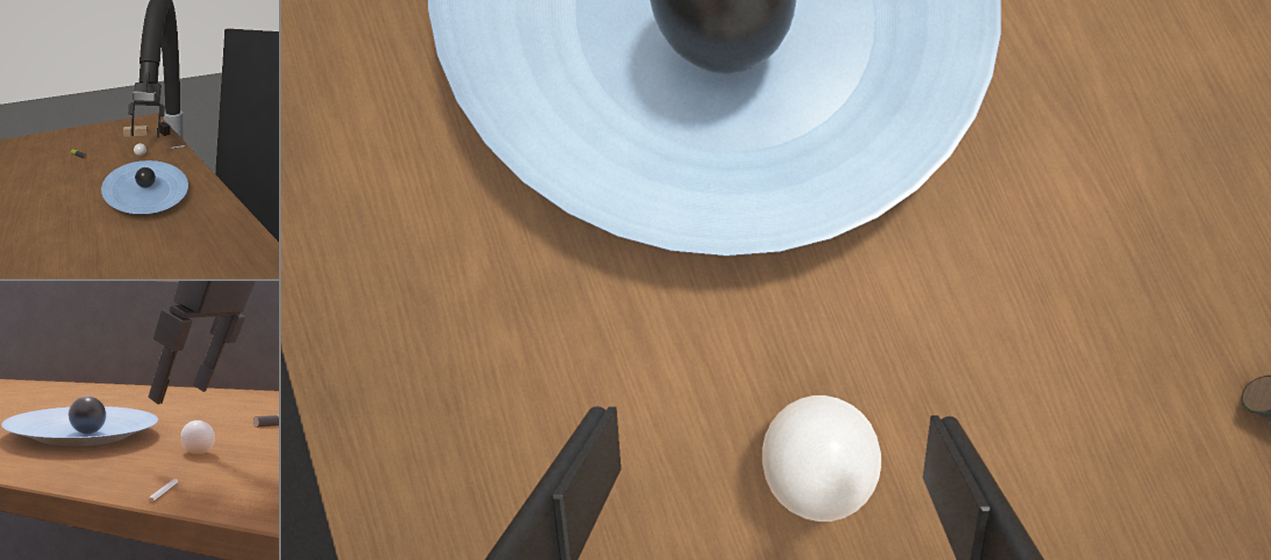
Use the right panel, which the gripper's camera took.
Question: Using depth, how far is the surface at (369, 388) from the ball at pixel (821, 459)?
Answer: About 175 mm.

Question: Distance of the ball at pixel (821, 459) from camera < 100 mm?
Answer: No.

Question: Estimate depth: the surface at (369, 388).
Answer: About 190 mm.

Question: What's the distance from my viewpoint to the surface at (1019, 359)?
Answer: About 212 mm.

Question: Straight-line distance, the surface at (622, 258) to the surface at (437, 280)?
Answer: About 73 mm.

Question: Depth reading at the surface at (1080, 432)?
Answer: About 210 mm.

